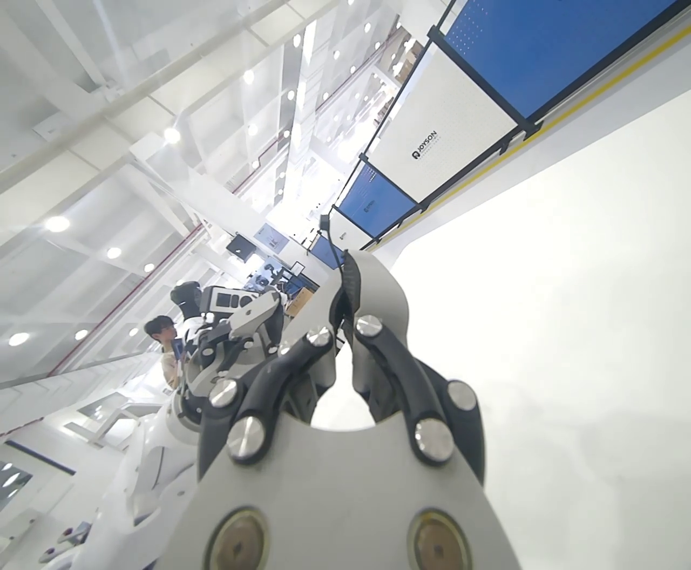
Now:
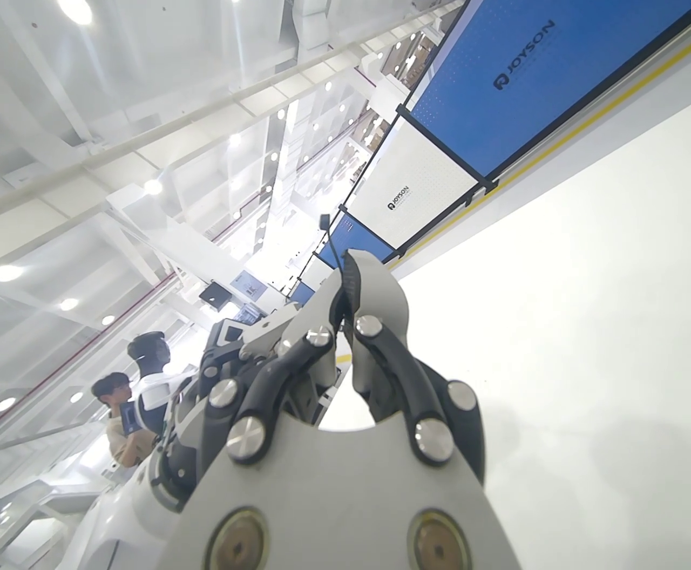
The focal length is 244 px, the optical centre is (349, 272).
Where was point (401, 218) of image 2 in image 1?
[427, 168]
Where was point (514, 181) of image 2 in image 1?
[559, 123]
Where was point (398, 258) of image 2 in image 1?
[420, 212]
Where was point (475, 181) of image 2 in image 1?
[514, 124]
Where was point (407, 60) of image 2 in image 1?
out of view
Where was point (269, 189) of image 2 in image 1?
[286, 134]
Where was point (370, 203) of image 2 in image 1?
[394, 151]
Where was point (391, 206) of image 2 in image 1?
[415, 155]
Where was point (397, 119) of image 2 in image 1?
[428, 45]
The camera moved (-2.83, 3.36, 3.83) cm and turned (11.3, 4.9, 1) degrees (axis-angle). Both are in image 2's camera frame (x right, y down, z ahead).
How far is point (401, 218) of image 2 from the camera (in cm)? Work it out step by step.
In image 1: (427, 168)
Lens distortion: small
Without the rotation = (427, 168) rotated by (-11.3, -4.9, -1) degrees = (399, 222)
Shift in y = 222 - 218 = 4 px, too small to triangulate
Estimated depth ~ 295.9 cm
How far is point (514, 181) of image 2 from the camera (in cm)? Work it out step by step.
In image 1: (559, 123)
Lens distortion: small
Without the rotation = (559, 123) rotated by (-11.3, -4.9, -1) degrees = (507, 187)
Shift in x = 507 - 514 = -7 px, too small to triangulate
Estimated depth ~ 196.9 cm
